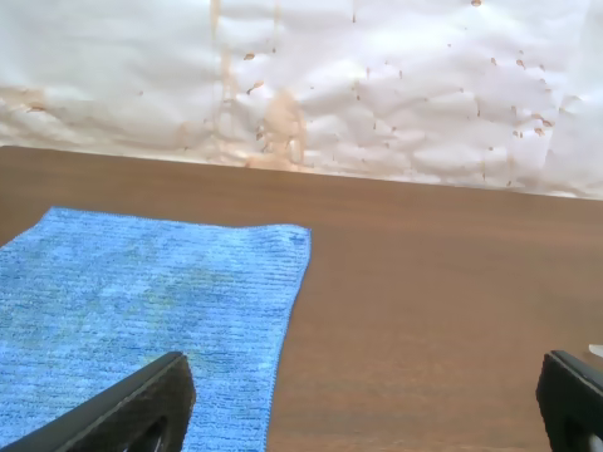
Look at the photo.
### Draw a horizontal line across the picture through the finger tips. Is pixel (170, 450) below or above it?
below

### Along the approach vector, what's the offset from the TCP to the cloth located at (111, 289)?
8.4in

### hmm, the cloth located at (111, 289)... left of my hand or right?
left

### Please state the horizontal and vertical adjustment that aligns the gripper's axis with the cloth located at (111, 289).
left: 9.1in / down: 5.4in

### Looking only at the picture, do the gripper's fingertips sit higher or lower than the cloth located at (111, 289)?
lower

